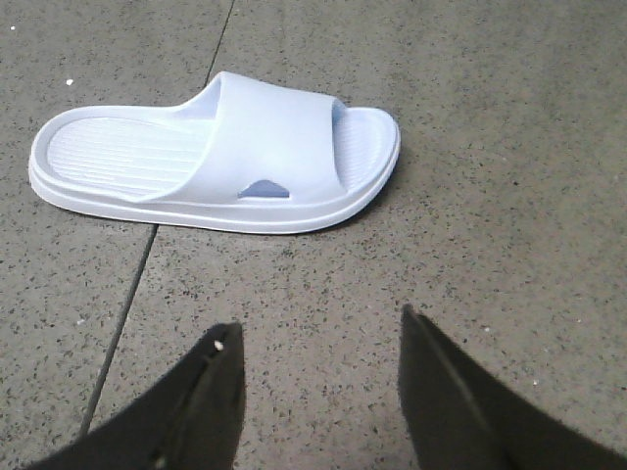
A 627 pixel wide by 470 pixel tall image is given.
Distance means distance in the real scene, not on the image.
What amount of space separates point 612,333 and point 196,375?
25.9 centimetres

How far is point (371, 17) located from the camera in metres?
0.47

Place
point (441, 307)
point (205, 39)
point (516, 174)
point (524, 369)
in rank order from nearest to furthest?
point (524, 369)
point (441, 307)
point (516, 174)
point (205, 39)

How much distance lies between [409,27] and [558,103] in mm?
155

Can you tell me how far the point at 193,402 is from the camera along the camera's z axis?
0.258ft

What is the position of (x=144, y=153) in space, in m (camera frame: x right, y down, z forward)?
(-0.107, -0.045, 0.312)

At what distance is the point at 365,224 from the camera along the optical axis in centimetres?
30.9

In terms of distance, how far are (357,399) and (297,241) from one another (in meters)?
0.10

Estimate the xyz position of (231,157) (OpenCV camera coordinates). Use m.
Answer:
(-0.045, -0.038, 0.277)

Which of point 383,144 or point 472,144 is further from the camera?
point 472,144

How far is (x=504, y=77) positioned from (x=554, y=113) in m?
0.06

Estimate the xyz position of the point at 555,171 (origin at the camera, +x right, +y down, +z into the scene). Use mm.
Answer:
(173, -36, 343)

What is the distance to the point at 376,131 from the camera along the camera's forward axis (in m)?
0.32

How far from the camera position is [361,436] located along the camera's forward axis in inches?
9.00

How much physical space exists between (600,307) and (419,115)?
0.611ft

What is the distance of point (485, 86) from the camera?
1.330 ft

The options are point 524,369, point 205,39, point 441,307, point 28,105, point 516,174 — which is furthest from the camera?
point 205,39

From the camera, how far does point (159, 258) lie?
0.948 feet

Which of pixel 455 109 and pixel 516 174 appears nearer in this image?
pixel 516 174

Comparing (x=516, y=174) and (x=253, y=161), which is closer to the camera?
(x=253, y=161)

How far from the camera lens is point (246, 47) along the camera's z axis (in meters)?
0.43

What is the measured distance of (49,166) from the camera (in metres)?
0.30

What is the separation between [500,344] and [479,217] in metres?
0.09
